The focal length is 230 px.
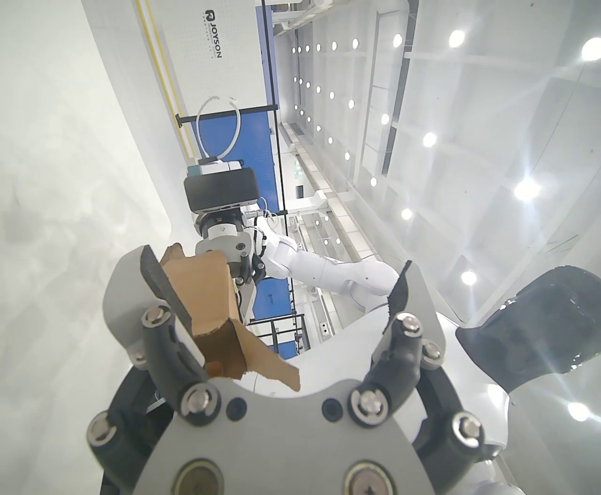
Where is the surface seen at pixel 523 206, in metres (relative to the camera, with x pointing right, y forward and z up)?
(3.306, 2.917, 0.636)

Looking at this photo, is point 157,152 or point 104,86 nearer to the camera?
point 104,86

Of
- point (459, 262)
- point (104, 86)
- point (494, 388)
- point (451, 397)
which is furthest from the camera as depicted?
point (459, 262)

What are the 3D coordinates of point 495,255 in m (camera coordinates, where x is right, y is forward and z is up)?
(3.285, 3.384, -0.052)

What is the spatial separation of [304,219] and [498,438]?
7.089 metres

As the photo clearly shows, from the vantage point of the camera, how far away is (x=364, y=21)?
451.8 cm

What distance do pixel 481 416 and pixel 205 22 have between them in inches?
126.37

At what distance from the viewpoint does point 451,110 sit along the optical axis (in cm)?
351.3

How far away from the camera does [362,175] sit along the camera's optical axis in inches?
231.68

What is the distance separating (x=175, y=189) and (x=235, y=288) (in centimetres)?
246.2

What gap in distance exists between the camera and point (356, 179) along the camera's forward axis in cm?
605.2

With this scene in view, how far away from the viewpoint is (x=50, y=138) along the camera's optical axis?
0.275m

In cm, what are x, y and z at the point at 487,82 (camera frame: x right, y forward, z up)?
(287.0, 293.2, 243.1)

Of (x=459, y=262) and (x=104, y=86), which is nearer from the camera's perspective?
(x=104, y=86)

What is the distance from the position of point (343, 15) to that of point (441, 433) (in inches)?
299.55

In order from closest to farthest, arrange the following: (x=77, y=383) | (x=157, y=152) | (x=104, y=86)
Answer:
1. (x=77, y=383)
2. (x=104, y=86)
3. (x=157, y=152)

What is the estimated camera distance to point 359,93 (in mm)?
5287

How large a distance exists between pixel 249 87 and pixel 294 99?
592.4 cm

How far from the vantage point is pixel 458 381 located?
0.333 meters

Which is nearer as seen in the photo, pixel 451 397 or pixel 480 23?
pixel 451 397

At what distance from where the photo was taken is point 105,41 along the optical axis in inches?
54.04

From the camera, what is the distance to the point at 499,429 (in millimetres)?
312

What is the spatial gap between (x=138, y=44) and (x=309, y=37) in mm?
6504
